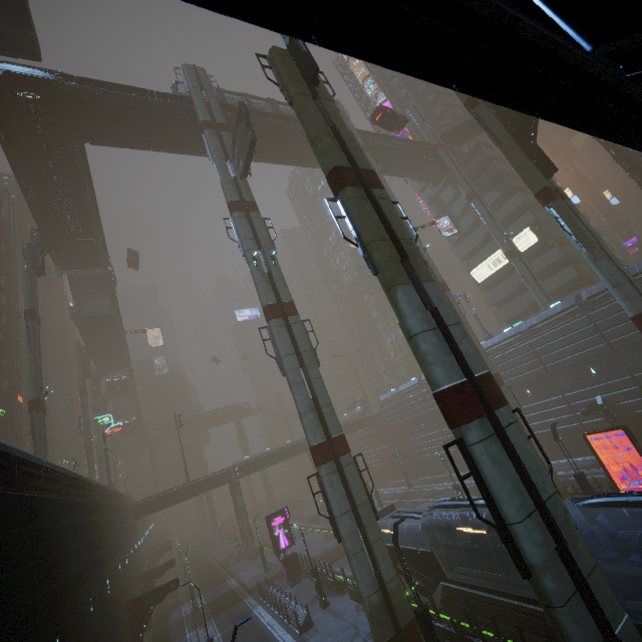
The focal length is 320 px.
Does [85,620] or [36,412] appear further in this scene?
[36,412]

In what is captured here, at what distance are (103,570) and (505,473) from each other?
2372cm

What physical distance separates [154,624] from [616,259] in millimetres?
51312

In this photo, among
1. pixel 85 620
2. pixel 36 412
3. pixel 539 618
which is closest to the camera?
pixel 539 618

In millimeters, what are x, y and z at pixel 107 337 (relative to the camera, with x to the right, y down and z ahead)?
(-35341, 2744, 53219)

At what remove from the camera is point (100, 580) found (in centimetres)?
1817

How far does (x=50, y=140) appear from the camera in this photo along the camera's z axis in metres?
27.1

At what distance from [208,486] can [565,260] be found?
56.1 metres

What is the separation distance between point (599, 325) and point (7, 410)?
207 ft

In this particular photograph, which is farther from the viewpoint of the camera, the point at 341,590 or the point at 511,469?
the point at 341,590

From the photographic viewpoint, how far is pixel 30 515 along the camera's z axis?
31.9 ft

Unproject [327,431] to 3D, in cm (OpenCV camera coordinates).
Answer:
(37, 626, 1812)

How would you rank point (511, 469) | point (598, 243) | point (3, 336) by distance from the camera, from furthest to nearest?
point (3, 336), point (598, 243), point (511, 469)

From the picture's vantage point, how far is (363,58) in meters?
2.01

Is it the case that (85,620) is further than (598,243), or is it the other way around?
(598,243)

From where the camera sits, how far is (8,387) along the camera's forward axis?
38438 millimetres

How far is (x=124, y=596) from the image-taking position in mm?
23781

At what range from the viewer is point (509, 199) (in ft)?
151

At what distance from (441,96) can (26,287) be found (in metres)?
62.6

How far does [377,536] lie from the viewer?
16.7 meters

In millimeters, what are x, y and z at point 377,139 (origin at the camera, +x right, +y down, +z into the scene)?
(7239, -23127, 41000)

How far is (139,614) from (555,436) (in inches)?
1284

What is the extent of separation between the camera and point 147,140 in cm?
3059
